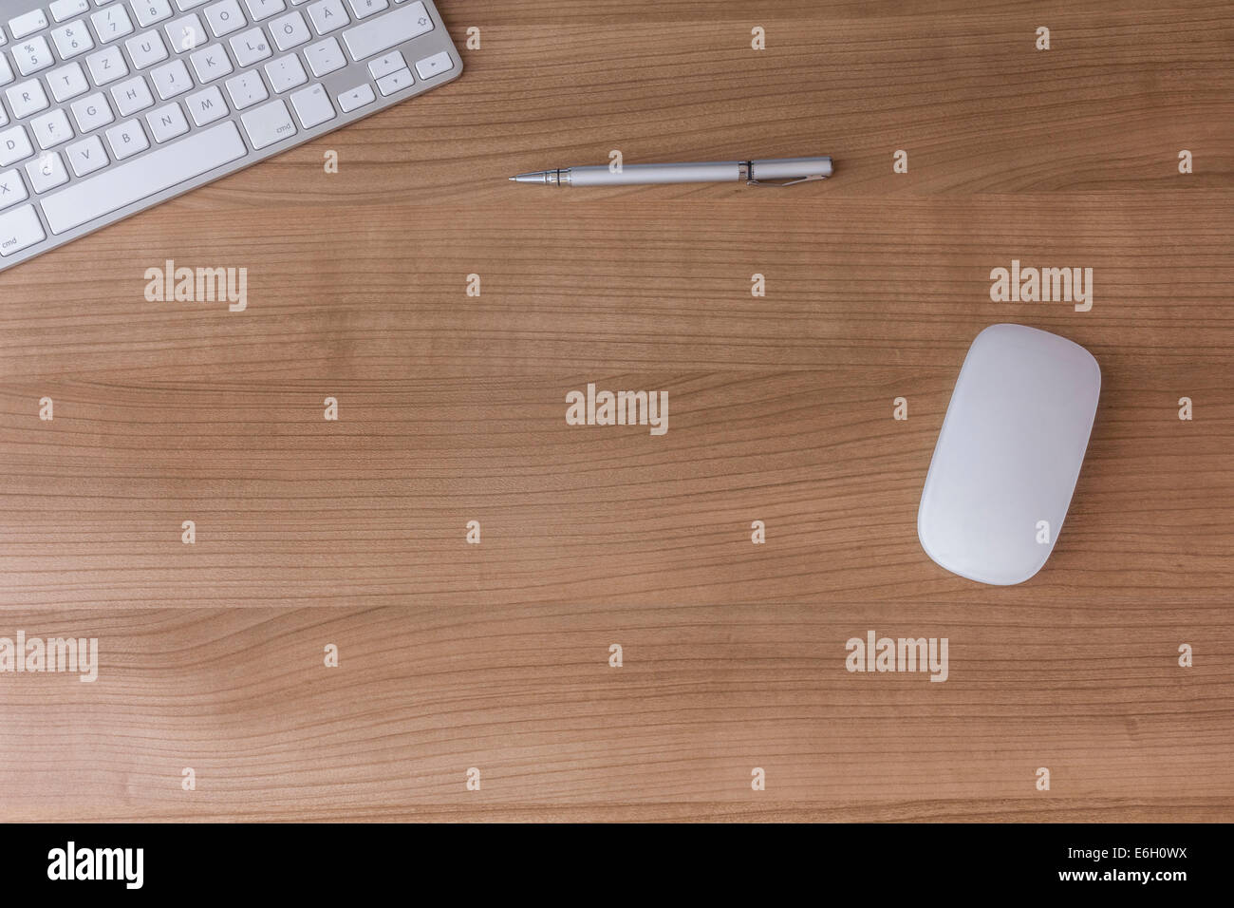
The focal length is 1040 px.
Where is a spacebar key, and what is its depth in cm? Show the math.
Pixel: (142, 178)
Edge pixels: (48, 217), (238, 136)
Size in pixels = √((238 - 48)² + (217 - 136)²) = 207 px
Physical size ≈ 9.3 cm
Depth = focal length · physical size / size in pixels = 1040 · 9.3 / 207 = 46.7 cm
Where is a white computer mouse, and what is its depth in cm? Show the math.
Pixel: (1008, 454)
Edge pixels: (971, 577), (1045, 332)
Size in pixels = √((1045 - 971)² + (577 - 332)²) = 256 px
Physical size ≈ 10.9 cm
Depth = focal length · physical size / size in pixels = 1040 · 10.9 / 256 = 44.3 cm
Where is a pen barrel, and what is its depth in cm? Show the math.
Pixel: (655, 175)
Edge pixels: (570, 177), (740, 171)
Size in pixels = √((740 - 570)² + (177 - 171)²) = 170 px
Physical size ≈ 7.7 cm
Depth = focal length · physical size / size in pixels = 1040 · 7.7 / 170 = 47.1 cm
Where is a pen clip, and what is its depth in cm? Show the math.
Pixel: (784, 184)
Edge pixels: (745, 184), (826, 178)
Size in pixels = √((826 - 745)² + (184 - 178)²) = 81 px
Physical size ≈ 3.7 cm
Depth = focal length · physical size / size in pixels = 1040 · 3.7 / 81 = 47.5 cm
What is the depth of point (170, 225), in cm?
47.2
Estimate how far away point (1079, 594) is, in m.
0.461
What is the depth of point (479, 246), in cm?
47.4
